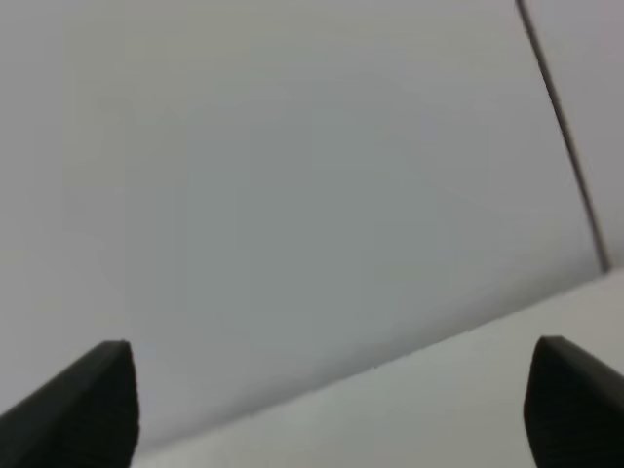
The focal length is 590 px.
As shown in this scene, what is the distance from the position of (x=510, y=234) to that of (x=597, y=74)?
12.5 centimetres

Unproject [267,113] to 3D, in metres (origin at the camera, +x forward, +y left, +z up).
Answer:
(0.405, 0.029, 0.080)

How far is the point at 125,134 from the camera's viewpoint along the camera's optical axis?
0.397 metres

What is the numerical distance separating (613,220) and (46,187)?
1.327 feet

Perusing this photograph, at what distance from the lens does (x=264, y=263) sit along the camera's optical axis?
42.6 centimetres

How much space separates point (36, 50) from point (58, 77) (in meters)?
0.021

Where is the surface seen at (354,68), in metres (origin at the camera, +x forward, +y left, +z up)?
(0.405, -0.030, 0.110)

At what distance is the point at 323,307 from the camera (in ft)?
1.436

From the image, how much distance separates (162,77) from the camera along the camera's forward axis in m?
0.393

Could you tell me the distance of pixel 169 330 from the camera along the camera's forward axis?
42.9cm

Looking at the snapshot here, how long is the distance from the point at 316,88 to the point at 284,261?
0.406ft

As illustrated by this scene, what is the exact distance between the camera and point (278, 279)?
429 millimetres

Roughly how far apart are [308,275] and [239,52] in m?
0.162

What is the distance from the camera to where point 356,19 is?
399 mm

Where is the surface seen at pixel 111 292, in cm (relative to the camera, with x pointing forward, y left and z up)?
(41.9, 14.0, -4.3)

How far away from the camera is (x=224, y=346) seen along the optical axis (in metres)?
0.436

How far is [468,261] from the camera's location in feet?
1.448

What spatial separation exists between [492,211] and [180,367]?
25.5cm
